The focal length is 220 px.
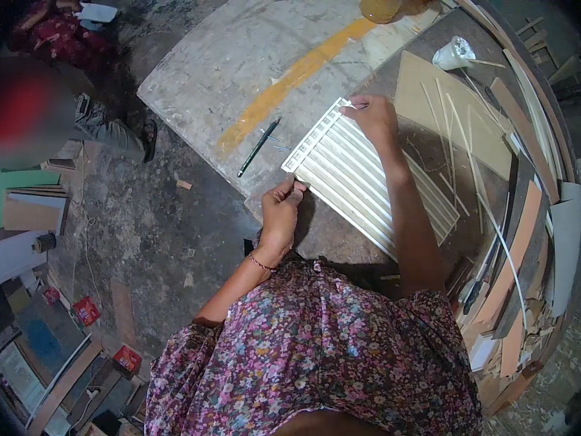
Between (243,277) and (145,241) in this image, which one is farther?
(145,241)

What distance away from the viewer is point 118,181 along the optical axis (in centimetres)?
131.0

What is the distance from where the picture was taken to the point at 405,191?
0.940 ft

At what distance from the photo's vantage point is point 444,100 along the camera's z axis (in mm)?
333

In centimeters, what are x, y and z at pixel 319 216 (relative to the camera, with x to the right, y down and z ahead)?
(5.1, -0.3, 39.0)

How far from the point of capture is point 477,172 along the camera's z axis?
1.168ft

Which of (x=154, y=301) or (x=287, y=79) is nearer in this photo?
(x=287, y=79)

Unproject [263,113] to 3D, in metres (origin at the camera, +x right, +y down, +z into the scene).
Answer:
(-0.055, -0.213, 0.415)

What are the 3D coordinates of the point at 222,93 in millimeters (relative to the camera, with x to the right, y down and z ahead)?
(-145, -267, 409)

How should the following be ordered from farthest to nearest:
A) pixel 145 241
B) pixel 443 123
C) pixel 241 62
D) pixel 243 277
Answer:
pixel 145 241, pixel 241 62, pixel 443 123, pixel 243 277

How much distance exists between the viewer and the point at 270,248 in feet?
0.976

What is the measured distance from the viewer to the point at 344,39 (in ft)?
1.249

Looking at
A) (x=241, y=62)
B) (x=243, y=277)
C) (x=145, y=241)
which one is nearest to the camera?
(x=243, y=277)

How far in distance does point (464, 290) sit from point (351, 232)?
13.43 inches

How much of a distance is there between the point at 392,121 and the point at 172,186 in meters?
1.381

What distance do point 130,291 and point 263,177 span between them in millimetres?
1841

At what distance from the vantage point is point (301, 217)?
386 mm

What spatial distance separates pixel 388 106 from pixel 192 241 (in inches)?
53.74

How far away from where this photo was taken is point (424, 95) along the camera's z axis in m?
0.334

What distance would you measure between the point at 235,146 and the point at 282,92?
0.148 m

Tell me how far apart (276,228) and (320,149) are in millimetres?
164

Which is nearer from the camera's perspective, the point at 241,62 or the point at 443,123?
the point at 443,123

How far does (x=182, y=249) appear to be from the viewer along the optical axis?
1357mm
